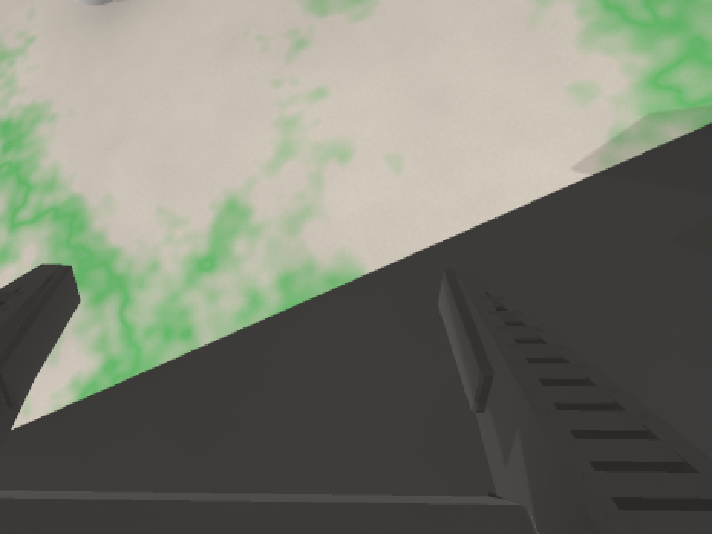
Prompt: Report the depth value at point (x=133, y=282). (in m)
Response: 0.160

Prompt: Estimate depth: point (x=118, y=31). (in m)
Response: 0.201

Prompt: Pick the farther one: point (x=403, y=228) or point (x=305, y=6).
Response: point (x=305, y=6)

